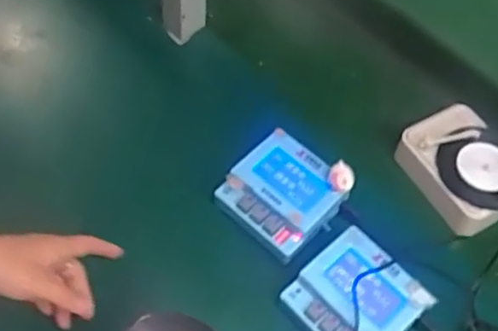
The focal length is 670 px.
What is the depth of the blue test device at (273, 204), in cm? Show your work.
Endpoints: (245, 155), (325, 226)
True size ≈ 10.9 cm
Apparent size = √((325 − 245)² + (226 − 155)²) = 107 px
Distance = focal length × true size / apparent size = 670 × 10.9 / 107 = 68.3 cm
